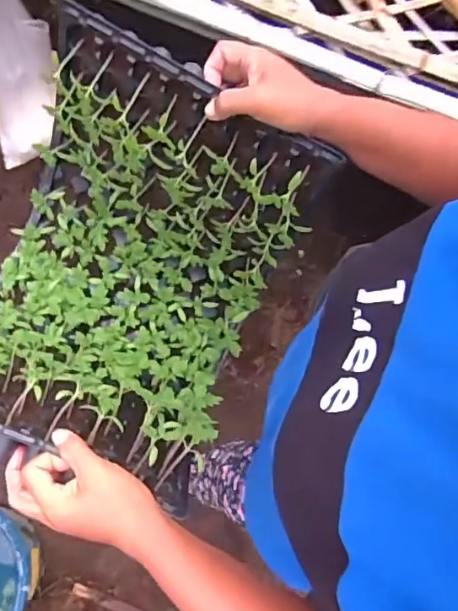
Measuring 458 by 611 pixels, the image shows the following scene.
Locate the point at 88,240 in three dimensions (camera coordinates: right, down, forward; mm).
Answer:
(-160, -72, 577)

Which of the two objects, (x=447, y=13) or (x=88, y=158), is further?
(x=447, y=13)

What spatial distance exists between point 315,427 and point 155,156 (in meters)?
0.308

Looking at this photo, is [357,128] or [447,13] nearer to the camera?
[357,128]

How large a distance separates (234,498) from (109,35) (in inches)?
22.74

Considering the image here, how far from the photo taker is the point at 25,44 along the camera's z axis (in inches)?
35.48

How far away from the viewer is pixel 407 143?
0.451 m

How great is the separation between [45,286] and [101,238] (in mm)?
82

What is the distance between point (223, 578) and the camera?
35.2 centimetres

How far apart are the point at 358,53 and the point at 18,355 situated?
0.597m

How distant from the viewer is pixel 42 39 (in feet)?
2.918

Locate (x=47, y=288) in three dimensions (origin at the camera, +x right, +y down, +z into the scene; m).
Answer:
(-0.203, -0.018, 0.561)

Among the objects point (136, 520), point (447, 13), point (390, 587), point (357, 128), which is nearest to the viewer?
point (390, 587)

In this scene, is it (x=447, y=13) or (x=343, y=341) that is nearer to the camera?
(x=343, y=341)

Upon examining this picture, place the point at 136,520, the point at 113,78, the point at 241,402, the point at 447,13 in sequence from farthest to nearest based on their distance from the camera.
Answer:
the point at 241,402 → the point at 447,13 → the point at 113,78 → the point at 136,520

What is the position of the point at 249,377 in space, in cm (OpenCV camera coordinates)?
(5.3, 20.2, 140.3)

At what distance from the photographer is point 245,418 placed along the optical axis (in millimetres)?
1352

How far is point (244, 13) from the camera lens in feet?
2.387

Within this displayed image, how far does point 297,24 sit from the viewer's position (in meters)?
0.729

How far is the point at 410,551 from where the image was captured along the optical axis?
22.3cm

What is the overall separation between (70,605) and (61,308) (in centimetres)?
95.1

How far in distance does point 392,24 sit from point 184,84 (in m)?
0.442

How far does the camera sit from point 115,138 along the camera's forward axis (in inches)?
19.97
